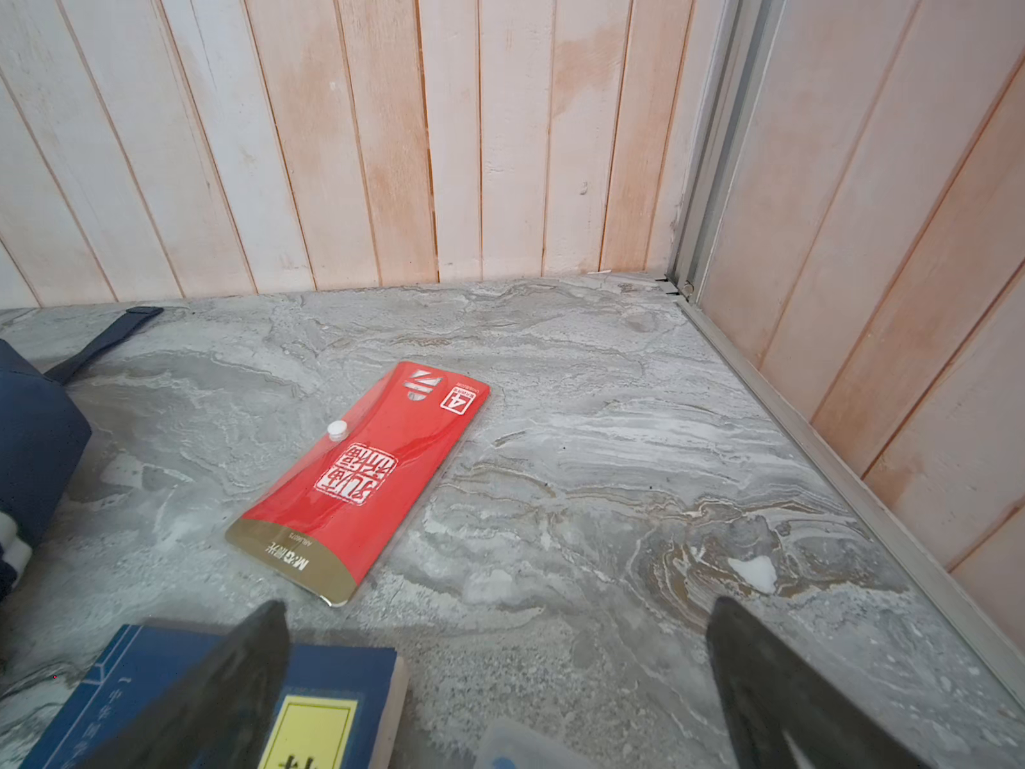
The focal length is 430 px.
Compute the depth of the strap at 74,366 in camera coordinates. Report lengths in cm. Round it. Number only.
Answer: 34
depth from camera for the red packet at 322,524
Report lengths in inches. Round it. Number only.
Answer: 9
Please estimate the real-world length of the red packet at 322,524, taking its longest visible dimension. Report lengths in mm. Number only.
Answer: 159
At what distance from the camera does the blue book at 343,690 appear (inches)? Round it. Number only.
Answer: 6
